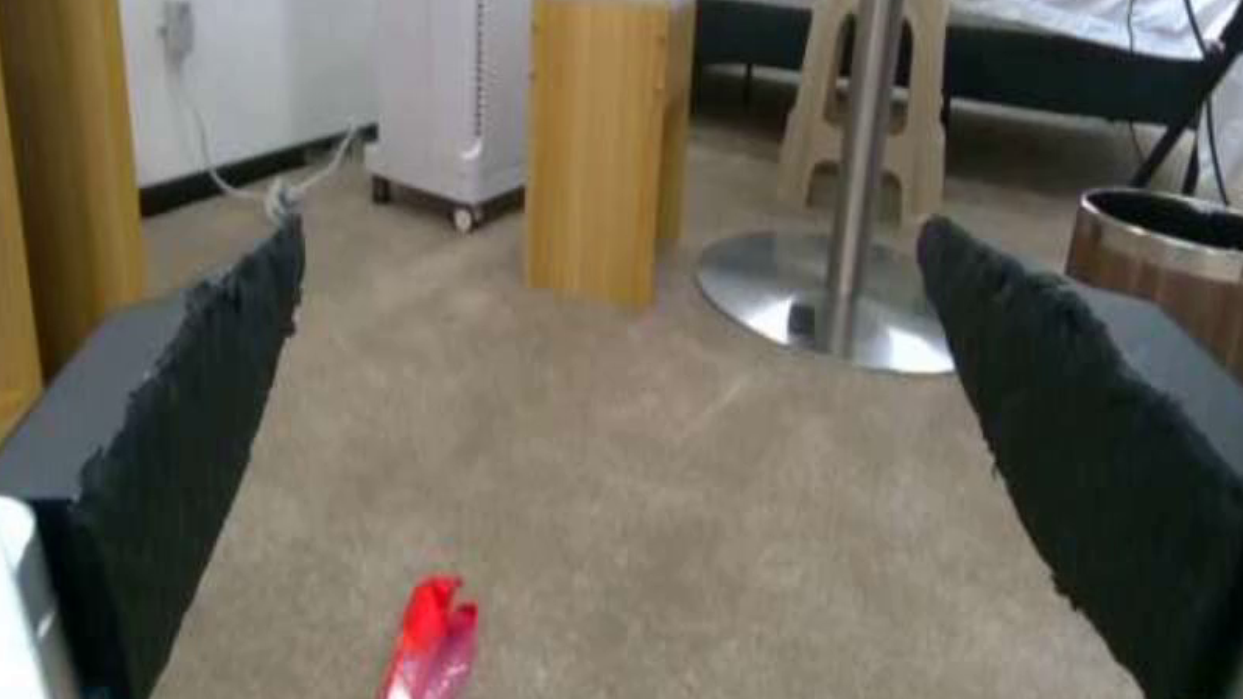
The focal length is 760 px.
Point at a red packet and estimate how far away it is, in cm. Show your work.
Pixel: (430, 665)
Opposite edges: (394, 653), (468, 678)
Size in pixels = √((468 - 394)² + (678 - 653)²) = 78 px
Real size ≈ 6.7 cm
Distance from the camera = focal length × real size / size in pixels = 760 × 6.7 / 78 = 65.3 cm
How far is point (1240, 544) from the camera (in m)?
0.072
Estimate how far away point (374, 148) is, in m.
1.662
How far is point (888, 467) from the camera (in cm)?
95.9
